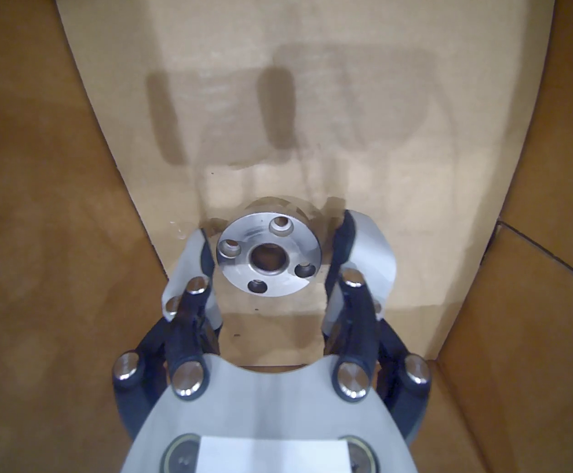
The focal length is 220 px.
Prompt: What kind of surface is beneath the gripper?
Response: It is a flat, tan surface that looks like cardboard.

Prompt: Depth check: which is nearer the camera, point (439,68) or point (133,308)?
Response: Pretty sure it's point (439,68).

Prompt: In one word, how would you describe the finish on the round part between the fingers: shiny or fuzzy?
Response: Shiny

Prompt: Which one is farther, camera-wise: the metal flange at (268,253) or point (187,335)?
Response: The farther one is the metal flange at (268,253).

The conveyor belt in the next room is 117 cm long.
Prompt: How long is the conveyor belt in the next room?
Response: 117 cm

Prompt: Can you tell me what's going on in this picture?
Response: A robotic gripper with two open fingers is positioned around a round metal part with holes in it, which is resting on a tan surface.

